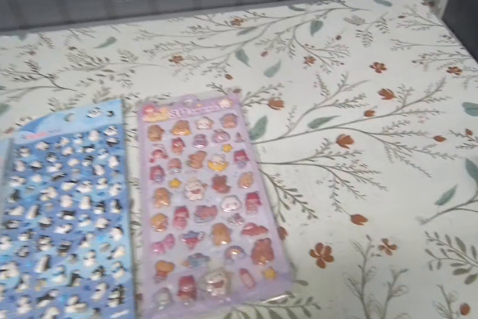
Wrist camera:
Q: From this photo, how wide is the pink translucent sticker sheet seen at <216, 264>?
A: 9.5 centimeters.
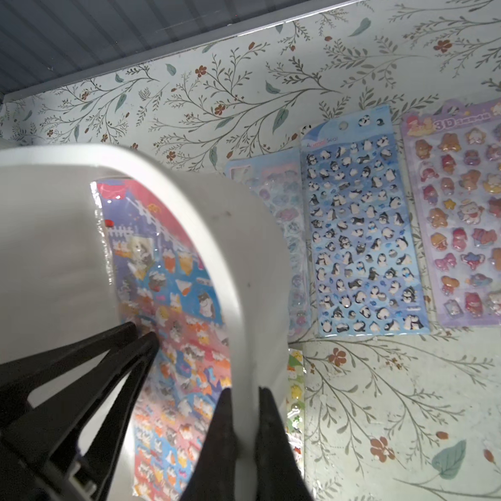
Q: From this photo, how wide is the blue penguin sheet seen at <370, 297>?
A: 9.4 centimeters.
